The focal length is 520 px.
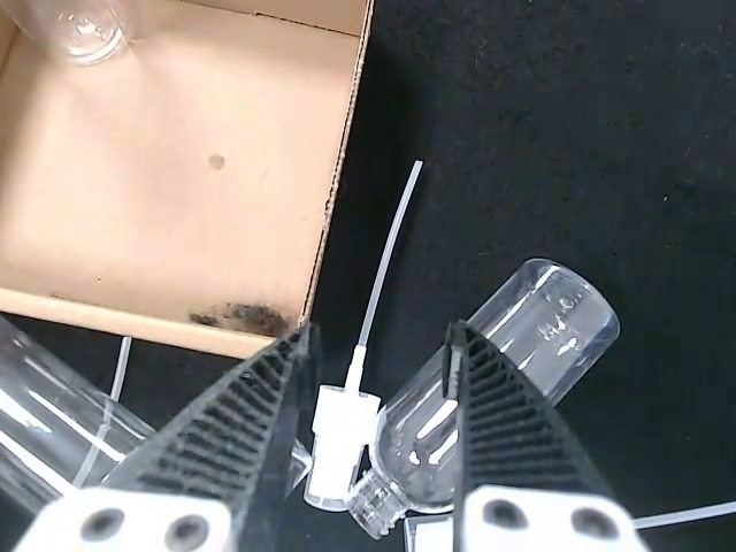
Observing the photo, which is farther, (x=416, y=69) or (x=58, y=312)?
(x=416, y=69)

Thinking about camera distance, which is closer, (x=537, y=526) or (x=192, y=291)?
(x=537, y=526)

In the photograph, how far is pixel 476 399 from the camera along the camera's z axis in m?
0.103

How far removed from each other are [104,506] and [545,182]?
0.647ft

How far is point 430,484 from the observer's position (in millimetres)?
168

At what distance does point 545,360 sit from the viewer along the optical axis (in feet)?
0.564

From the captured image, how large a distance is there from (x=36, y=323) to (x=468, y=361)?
171 millimetres

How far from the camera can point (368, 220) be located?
0.214 m

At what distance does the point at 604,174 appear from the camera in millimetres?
221

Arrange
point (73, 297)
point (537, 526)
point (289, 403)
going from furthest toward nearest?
point (73, 297), point (289, 403), point (537, 526)

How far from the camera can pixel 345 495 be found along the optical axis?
177mm

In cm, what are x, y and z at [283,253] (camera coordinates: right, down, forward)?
(-3.2, -0.6, 20.9)

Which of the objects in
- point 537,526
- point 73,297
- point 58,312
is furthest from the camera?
point 73,297

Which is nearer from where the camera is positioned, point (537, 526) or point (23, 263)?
point (537, 526)

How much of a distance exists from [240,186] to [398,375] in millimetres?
99

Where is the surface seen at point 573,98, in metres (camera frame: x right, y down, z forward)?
(0.091, -0.073, 0.226)

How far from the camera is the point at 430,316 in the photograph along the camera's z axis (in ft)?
0.685

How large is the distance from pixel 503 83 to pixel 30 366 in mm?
213

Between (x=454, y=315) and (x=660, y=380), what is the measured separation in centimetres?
8.6

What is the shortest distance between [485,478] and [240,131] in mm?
175

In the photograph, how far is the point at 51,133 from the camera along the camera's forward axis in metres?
0.215

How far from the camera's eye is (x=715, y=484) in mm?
204

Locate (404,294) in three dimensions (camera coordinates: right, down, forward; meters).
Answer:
(0.017, 0.011, 0.210)
